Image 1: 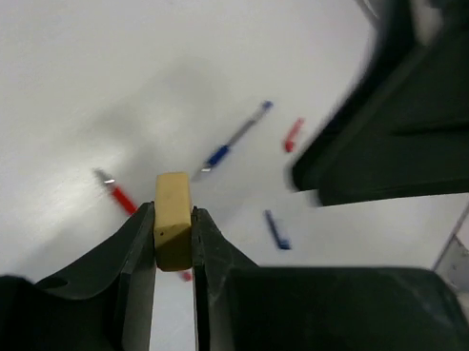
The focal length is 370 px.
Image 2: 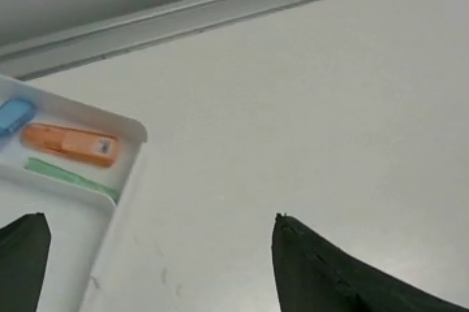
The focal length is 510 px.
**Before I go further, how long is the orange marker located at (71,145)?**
0.088 metres

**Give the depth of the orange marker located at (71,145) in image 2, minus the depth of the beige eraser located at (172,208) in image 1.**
0.315 metres

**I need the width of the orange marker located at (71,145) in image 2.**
0.028 metres

